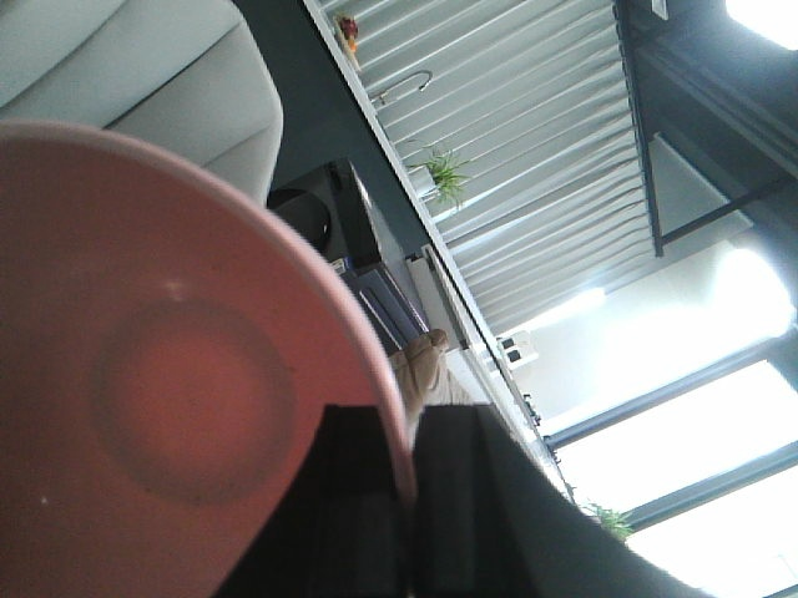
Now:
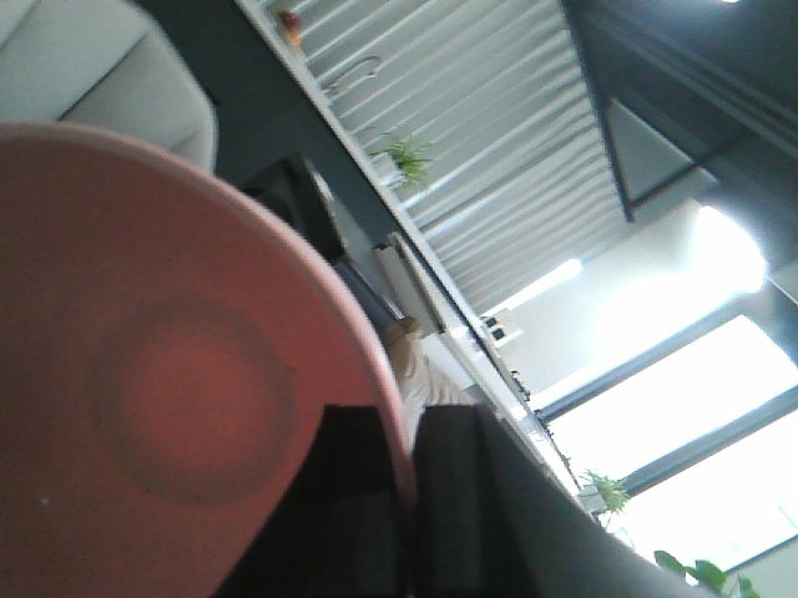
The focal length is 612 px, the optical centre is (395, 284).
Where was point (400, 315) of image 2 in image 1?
[426, 327]
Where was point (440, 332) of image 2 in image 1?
[464, 347]
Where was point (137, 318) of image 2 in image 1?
moved
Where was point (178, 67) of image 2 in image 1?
[257, 64]
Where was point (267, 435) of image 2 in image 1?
moved
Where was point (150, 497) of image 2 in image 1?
moved
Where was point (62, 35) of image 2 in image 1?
[155, 22]
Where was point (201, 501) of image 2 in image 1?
moved
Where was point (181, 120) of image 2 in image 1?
[254, 115]
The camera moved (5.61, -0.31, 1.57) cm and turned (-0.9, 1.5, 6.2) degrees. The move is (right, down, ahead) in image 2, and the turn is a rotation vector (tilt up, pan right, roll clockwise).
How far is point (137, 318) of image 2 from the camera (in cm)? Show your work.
Same point in image 1: it moved, so can't triangulate
Depth ≈ 16.7 cm
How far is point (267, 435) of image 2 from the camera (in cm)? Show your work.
Same point in image 1: it moved, so can't triangulate
Depth ≈ 16.8 cm
